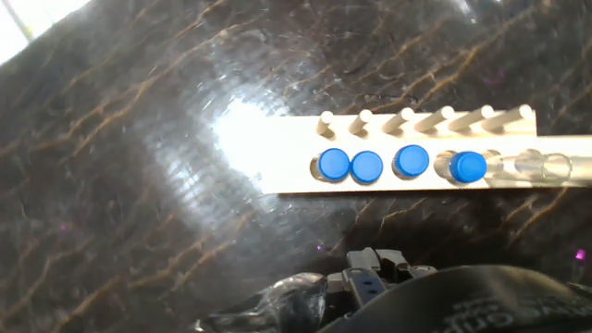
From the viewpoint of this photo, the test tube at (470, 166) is 0.26 m away.
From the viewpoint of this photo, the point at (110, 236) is 0.37 m away.
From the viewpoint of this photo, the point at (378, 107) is 0.38 m away.
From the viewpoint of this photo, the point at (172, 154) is 0.37 m away.
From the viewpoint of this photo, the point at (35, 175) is 0.37 m away.
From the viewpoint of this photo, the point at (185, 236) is 0.37 m away.
